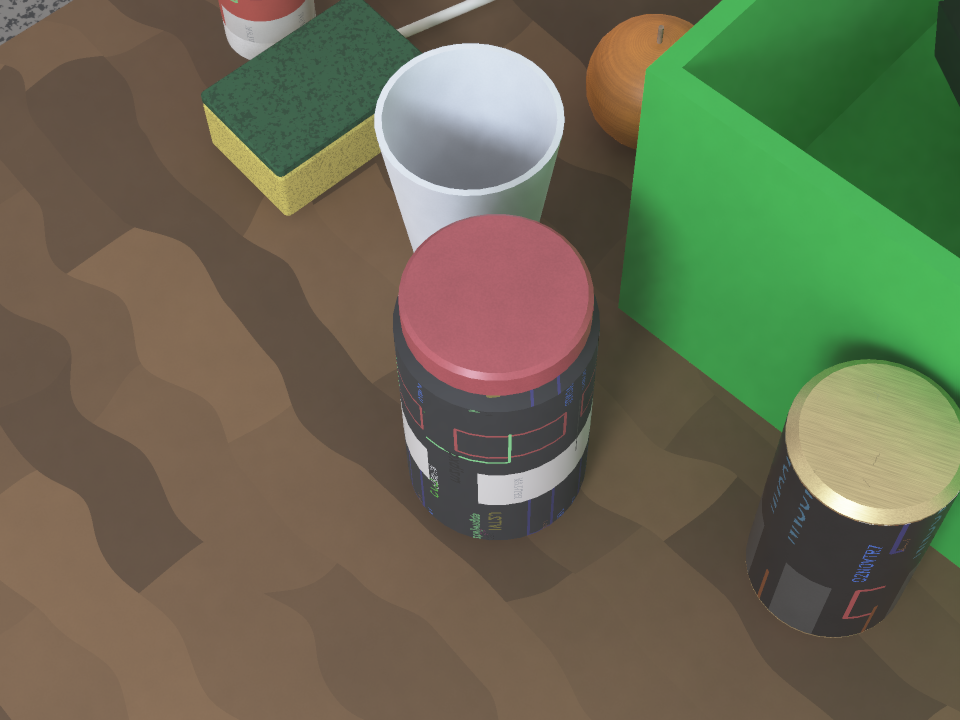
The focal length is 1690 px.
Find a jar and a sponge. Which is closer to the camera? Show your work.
Jar: pixel (496, 374), depth ≈ 59.2 cm
Sponge: pixel (308, 103), depth ≈ 78.1 cm
Depths: 59.2 < 78.1
Answer: jar
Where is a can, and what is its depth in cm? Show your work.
Position in the image: (853, 496)
Endpoints: (769, 472), (939, 526)
Size in pixels = √((939 − 769)² + (526 − 472)²) = 178 px
Real size ≈ 6.4 cm
Depth = focal length × real size ÷ size in pixels = 1690 × 6.4 ÷ 178 = 60.8 cm
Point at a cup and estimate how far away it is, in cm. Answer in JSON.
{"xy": [468, 136], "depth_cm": 76.6}
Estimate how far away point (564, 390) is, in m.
0.611
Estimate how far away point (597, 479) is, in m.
0.728
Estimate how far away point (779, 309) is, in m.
0.669
